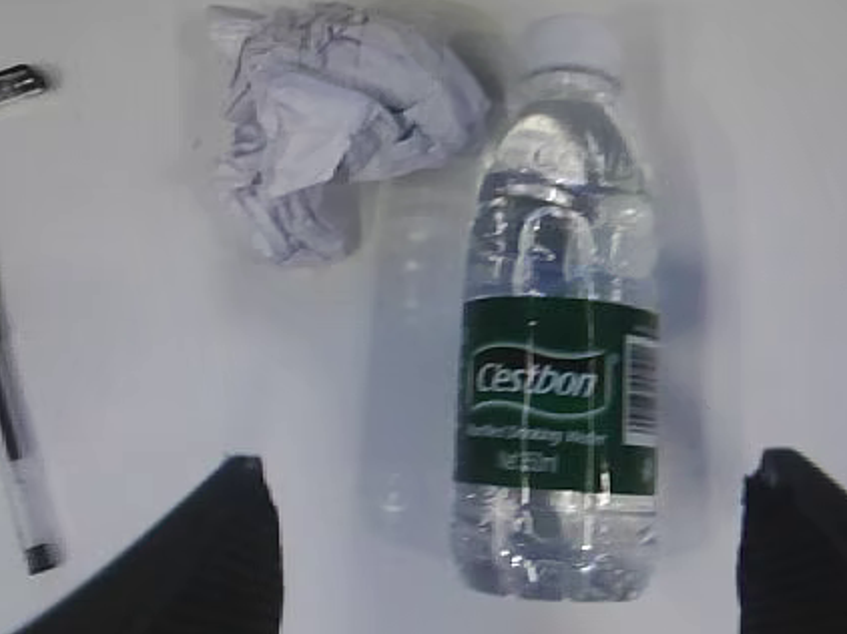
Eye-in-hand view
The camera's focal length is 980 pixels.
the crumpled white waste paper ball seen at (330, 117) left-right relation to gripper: Left.
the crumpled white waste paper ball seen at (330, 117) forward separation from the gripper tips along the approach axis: 20 centimetres.
